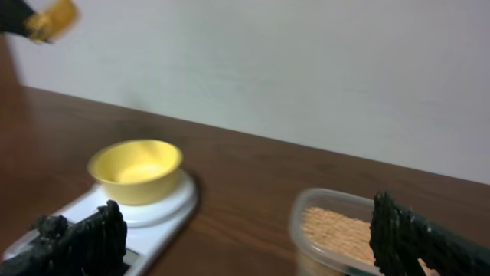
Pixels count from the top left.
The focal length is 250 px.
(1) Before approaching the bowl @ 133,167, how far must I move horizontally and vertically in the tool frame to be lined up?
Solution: Move the gripper 179 millimeters left and 141 millimeters down.
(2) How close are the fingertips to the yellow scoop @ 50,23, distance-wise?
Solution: The gap is 376 millimeters.
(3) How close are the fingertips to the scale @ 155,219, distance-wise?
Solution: The gap is 265 millimeters.
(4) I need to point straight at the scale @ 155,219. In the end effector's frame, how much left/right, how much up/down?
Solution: Go 114 millimeters left and 161 millimeters down.
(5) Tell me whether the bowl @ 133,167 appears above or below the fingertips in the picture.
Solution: In the picture, the bowl @ 133,167 is above the fingertips.
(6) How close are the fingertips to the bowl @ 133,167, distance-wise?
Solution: The gap is 354 millimeters.
